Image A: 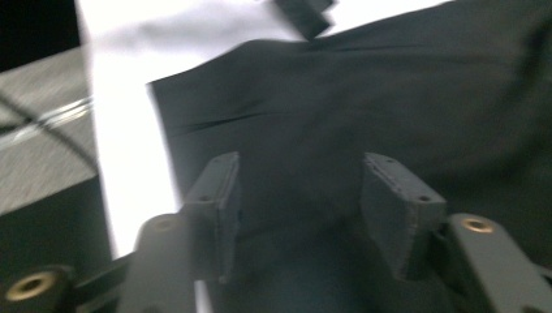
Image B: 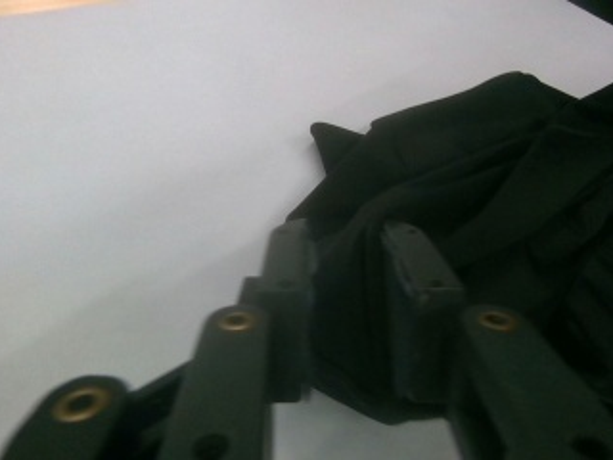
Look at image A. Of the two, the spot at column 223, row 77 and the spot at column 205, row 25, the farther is the spot at column 205, row 25.
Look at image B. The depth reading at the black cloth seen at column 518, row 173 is 17.7 centimeters.
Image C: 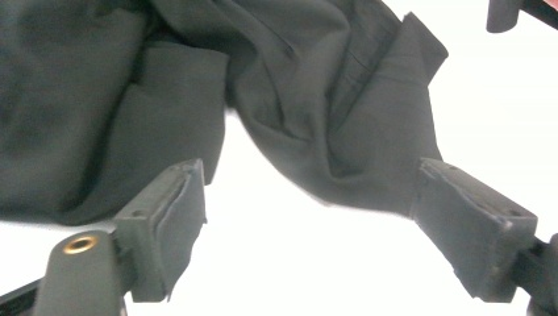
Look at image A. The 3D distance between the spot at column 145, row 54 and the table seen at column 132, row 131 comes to 7.4 centimeters.
